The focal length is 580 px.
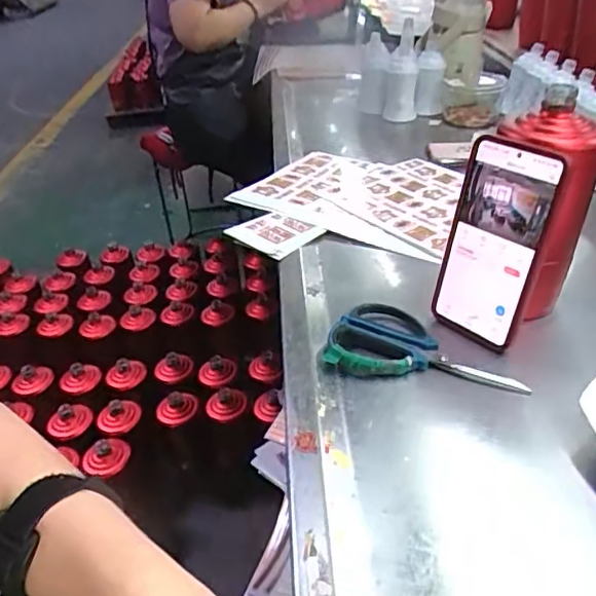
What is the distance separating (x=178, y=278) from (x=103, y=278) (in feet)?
0.64

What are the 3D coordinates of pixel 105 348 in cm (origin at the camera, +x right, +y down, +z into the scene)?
(-43.1, 11.4, 129.1)

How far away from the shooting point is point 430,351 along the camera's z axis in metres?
0.49

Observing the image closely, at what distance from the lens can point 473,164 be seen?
0.48m

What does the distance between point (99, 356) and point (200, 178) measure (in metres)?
0.68

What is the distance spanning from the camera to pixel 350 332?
1.659 feet

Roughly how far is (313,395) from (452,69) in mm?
936

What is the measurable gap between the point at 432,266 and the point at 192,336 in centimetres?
74.6

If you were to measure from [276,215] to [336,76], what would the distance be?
0.67 metres

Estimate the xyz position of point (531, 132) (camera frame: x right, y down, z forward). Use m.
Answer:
(0.189, -0.134, 0.467)

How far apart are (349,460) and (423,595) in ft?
0.34

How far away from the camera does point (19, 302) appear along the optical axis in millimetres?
1383

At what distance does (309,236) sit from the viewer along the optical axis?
66.6 centimetres

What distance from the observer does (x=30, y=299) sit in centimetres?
139.9

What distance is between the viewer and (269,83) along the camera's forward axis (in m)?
1.33

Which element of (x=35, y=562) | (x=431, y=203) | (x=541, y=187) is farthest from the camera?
(x=431, y=203)

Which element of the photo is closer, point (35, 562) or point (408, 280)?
point (35, 562)

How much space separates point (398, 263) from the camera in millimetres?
645

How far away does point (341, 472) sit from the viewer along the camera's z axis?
0.40 m

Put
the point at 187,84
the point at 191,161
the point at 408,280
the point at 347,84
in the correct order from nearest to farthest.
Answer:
the point at 408,280 → the point at 347,84 → the point at 187,84 → the point at 191,161

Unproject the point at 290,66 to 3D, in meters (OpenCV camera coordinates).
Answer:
(-0.019, -0.560, 1.395)

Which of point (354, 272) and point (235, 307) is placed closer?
point (354, 272)

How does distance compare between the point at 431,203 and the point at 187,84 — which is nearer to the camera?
the point at 431,203
